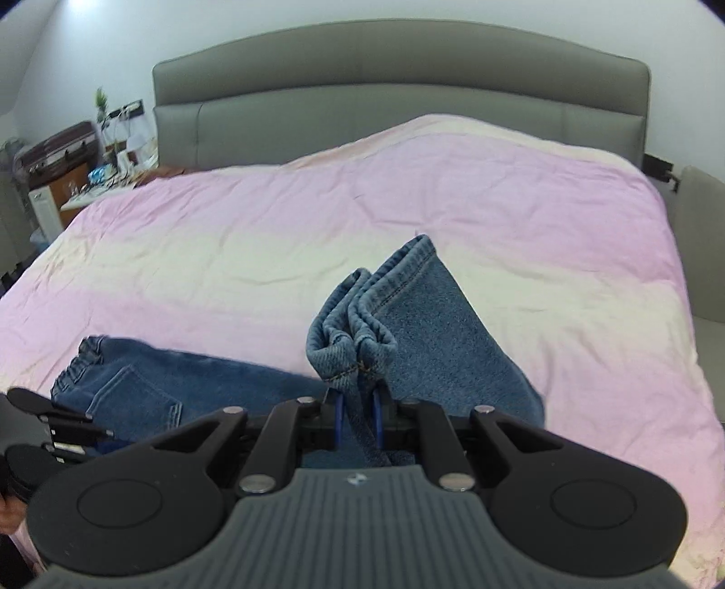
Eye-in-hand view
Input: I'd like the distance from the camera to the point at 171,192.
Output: 0.839m
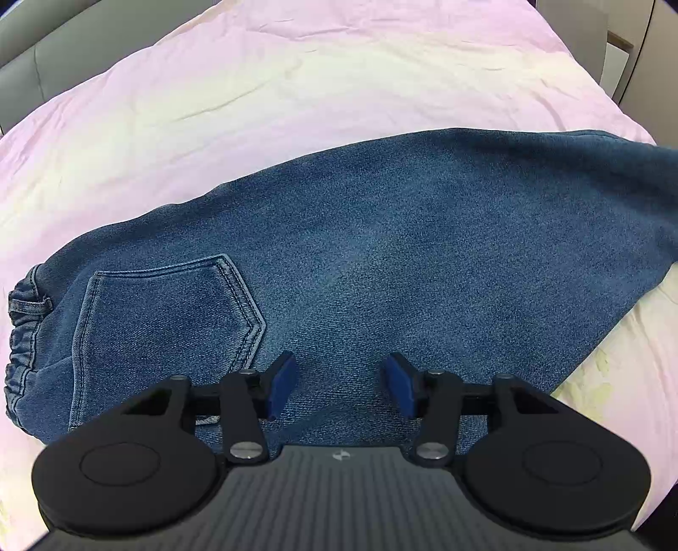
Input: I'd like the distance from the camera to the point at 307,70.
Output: 0.378m
